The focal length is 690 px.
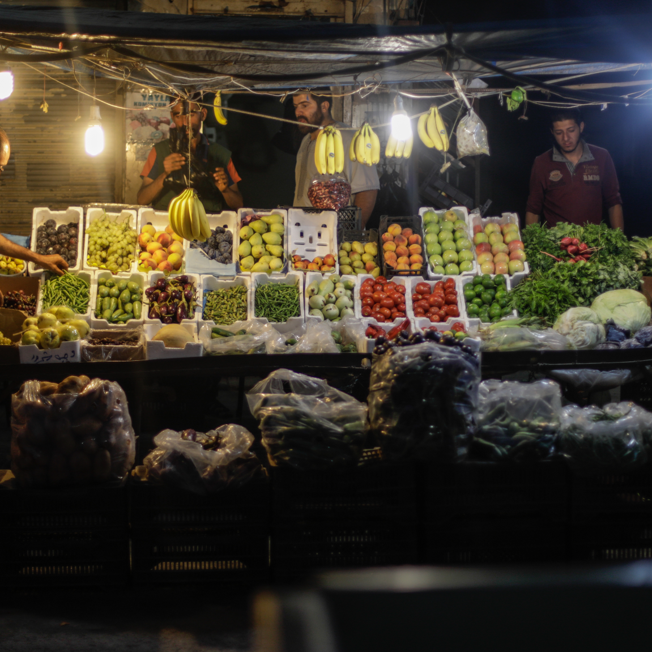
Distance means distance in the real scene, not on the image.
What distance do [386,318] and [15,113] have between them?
20.2 ft

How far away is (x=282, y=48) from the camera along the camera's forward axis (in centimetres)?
472

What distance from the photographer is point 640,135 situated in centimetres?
1040

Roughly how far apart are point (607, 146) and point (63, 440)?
970cm

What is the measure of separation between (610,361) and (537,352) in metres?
0.48

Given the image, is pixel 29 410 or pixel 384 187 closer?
pixel 29 410

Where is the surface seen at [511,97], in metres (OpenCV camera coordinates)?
(1.77, -2.19, 6.59)

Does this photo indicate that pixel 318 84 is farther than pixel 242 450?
Yes

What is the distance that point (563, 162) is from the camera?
27.1ft

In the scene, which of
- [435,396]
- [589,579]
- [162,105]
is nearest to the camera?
[589,579]

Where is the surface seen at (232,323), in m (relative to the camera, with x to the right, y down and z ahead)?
(-0.89, -0.03, 6.55)

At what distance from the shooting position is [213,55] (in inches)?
211

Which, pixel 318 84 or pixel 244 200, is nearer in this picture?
pixel 318 84

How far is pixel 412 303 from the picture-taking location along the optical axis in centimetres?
694

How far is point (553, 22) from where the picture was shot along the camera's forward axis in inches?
174

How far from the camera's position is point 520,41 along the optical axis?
4.51 metres

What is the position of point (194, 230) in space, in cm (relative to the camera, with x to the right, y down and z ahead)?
(-116, -84, 611)

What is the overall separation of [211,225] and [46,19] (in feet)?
10.4

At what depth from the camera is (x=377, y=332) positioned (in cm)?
644

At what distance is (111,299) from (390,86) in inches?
141

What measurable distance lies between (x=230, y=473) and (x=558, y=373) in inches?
126

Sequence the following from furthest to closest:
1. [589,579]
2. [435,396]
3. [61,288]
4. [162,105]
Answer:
[162,105] > [61,288] > [435,396] > [589,579]

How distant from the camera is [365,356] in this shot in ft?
14.7
